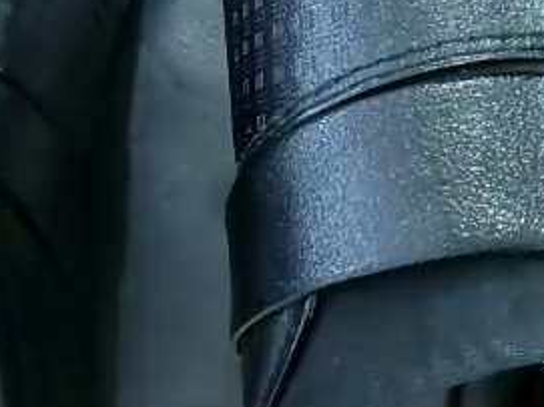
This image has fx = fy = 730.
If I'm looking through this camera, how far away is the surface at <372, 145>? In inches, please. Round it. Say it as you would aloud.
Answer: four inches
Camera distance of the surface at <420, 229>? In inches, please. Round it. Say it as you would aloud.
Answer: four inches
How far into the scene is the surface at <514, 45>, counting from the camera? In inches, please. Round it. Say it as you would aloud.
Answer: four inches
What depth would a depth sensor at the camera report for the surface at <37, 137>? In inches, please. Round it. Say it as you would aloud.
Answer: six inches
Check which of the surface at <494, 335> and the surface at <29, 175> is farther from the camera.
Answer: the surface at <29, 175>
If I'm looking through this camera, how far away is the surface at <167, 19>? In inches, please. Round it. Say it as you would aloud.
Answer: nine inches
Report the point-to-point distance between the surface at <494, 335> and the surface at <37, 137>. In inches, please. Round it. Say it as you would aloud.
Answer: four inches
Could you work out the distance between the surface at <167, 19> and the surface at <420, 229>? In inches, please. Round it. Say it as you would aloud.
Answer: six inches
